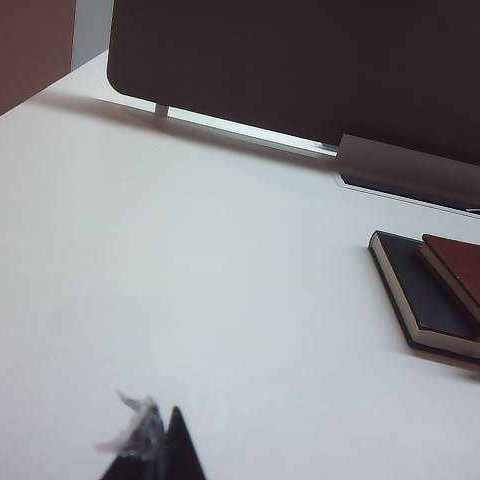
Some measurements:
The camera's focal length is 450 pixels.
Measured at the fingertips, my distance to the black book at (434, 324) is 357 mm.
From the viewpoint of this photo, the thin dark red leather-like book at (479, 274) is 437 mm away.
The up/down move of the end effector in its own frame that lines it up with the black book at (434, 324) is 170 mm down.
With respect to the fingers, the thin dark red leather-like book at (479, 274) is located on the right.
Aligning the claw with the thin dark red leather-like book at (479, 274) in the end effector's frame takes 267 mm right and 160 mm down.
